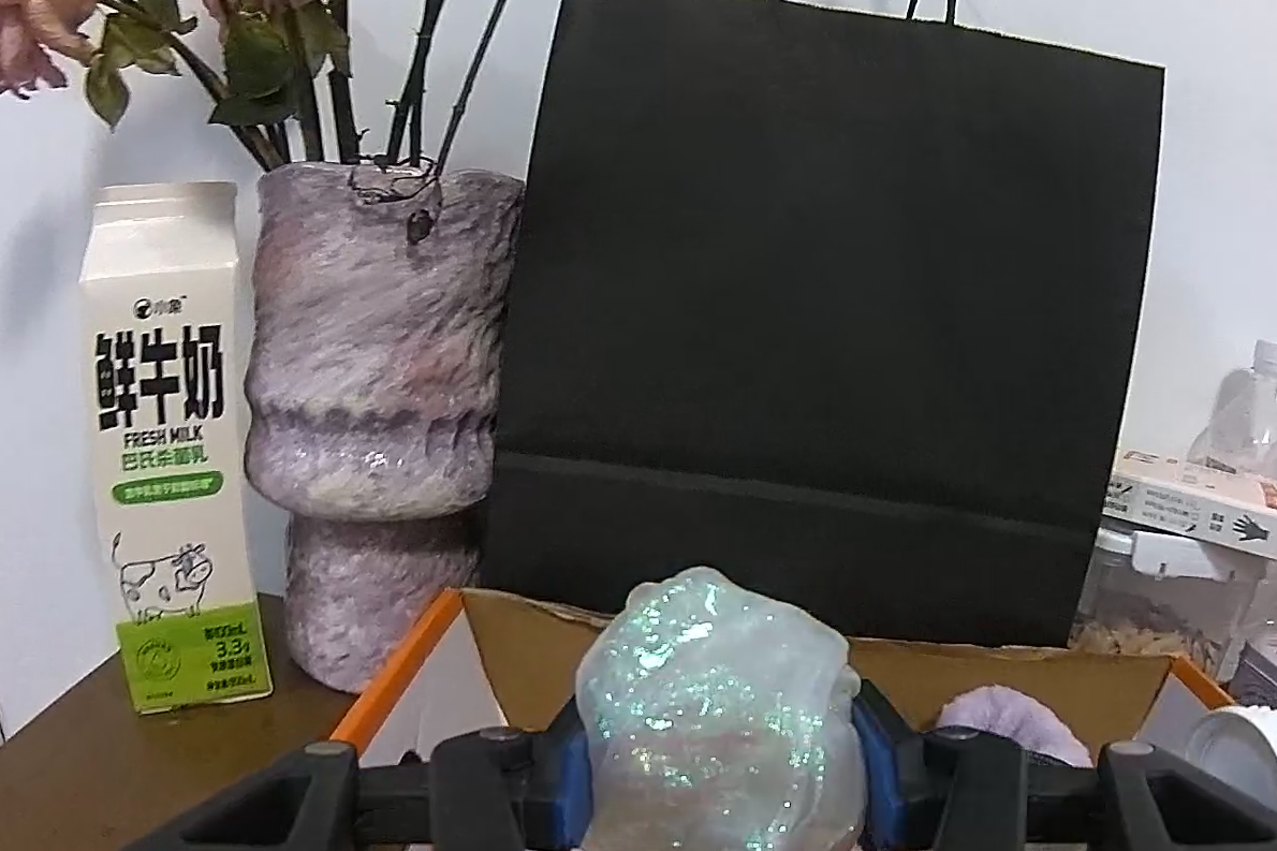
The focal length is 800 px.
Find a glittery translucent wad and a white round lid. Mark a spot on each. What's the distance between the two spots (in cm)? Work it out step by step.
Glittery translucent wad: at (714, 694), depth ≈ 11.9 cm
White round lid: at (1250, 748), depth ≈ 15.8 cm
Gap across the image ≈ 13.3 cm
Depth gap = 15.8 - 11.9 = 3.9 cm
Distance = sqrt(gap across the image^2 + depth gap^2) = sqrt(13.3^2 + 3.9^2) = 13.9 cm
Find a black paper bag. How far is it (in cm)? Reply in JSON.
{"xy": [833, 268], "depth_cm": 29.6}
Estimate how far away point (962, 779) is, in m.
0.09
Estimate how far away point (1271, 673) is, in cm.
35.1
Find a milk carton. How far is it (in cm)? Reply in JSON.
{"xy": [159, 259], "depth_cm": 25.4}
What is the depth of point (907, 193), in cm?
28.6
